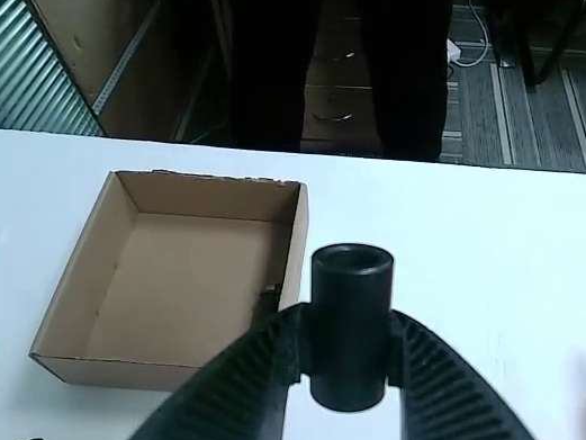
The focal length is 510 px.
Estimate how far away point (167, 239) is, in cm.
40.9
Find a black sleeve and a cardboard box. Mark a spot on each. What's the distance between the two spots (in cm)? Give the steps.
Black sleeve: at (352, 304), depth ≈ 13.1 cm
Cardboard box: at (164, 374), depth ≈ 31.3 cm
Gap in the image plane ≈ 13.6 cm
Depth gap = 31.3 − 13.1 = 18.2 cm
Distance = √(gap in the image plane² + depth gap²) = √(13.6² + 18.2²) = 22.7 cm
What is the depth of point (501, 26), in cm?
162.2
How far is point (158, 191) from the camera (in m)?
0.399
